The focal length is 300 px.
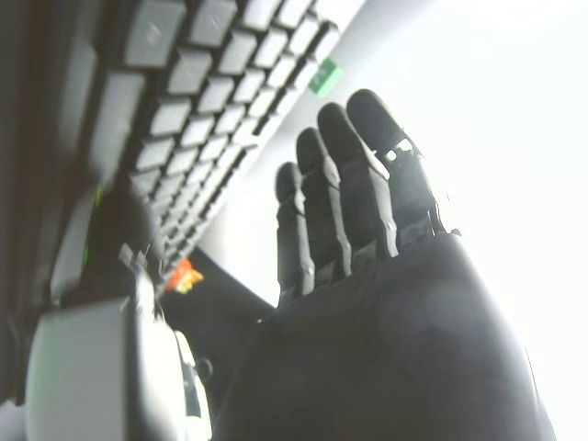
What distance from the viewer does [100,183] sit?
120 millimetres

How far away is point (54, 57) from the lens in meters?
0.074

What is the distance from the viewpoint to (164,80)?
100 mm

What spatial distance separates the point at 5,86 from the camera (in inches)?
3.14

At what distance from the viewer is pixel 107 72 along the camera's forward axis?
3.28 inches

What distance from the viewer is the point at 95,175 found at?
0.379ft

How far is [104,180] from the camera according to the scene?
0.120 m
